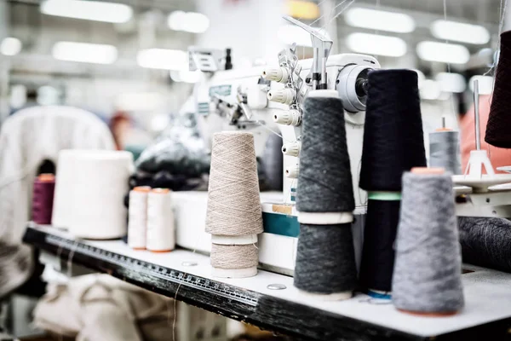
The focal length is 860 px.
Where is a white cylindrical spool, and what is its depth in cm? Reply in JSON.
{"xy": [93, 193], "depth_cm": 183.0}
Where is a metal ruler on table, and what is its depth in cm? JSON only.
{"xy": [156, 270], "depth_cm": 153.4}
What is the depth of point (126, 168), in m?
1.869
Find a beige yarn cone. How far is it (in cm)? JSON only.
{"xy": [233, 187], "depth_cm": 138.6}
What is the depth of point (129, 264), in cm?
161.7
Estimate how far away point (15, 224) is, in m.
2.293
